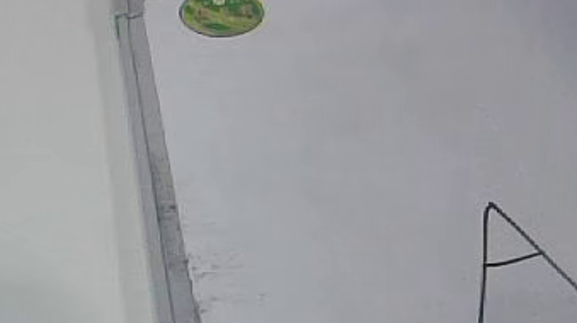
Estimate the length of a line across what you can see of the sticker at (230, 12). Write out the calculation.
Real size ≈ 5.3 cm
Opposite edges: (181, 12), (262, 12)
Size in the image = 262 - 181 = 81 px
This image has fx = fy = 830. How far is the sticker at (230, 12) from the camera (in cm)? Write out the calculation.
Distance from the camera = focal length × real size / size in the image = 830 × 5.3 / 81 = 54.3 cm
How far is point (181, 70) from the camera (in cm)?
50.5
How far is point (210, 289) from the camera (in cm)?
39.8
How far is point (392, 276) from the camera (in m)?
0.401
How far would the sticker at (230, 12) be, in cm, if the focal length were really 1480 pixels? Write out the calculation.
Distance from the camera = focal length × real size / size in the image = 1480 × 5.3 / 81 = 96.8 cm
